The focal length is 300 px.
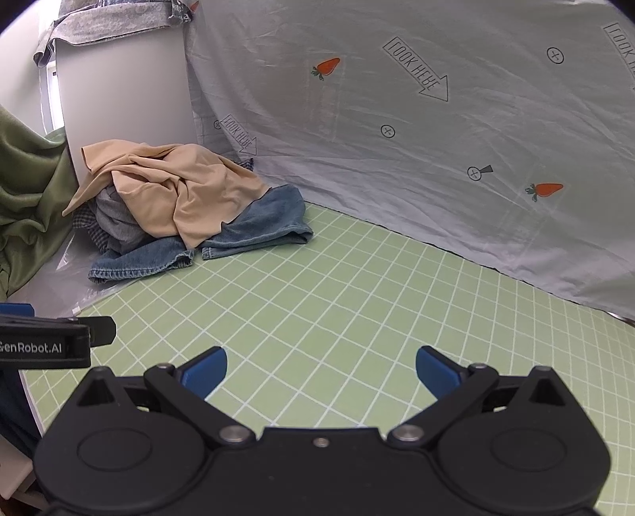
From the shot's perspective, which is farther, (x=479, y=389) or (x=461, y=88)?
(x=461, y=88)

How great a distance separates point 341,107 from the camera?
550mm

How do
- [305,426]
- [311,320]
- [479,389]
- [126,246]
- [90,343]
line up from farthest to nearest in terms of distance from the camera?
[126,246]
[311,320]
[305,426]
[90,343]
[479,389]

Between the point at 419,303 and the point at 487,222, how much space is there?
0.797ft

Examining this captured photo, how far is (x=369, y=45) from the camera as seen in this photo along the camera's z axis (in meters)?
0.42

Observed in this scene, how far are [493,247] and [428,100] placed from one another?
31.0 cm

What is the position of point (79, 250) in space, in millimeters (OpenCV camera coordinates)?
(-549, -50, 496)

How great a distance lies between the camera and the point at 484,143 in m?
0.43

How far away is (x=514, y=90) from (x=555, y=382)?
1.625ft

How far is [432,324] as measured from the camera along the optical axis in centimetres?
39.1

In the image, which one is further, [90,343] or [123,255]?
[123,255]

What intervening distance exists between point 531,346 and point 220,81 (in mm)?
916

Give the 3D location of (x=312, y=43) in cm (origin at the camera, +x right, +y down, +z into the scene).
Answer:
(-2.0, -46.0, 45.7)

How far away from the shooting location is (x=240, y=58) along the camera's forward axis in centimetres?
56.8

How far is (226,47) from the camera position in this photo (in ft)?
1.86

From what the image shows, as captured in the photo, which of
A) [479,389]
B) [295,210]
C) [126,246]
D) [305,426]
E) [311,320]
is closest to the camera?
[479,389]

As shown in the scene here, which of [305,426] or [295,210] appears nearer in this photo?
[305,426]

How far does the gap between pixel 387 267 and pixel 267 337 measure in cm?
23.5

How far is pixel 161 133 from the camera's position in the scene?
68.3 centimetres

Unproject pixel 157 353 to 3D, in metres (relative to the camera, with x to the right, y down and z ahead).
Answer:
(-0.217, 0.105, 0.332)

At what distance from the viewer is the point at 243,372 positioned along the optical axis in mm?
324

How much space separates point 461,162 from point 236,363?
503 millimetres

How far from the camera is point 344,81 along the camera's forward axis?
499 mm
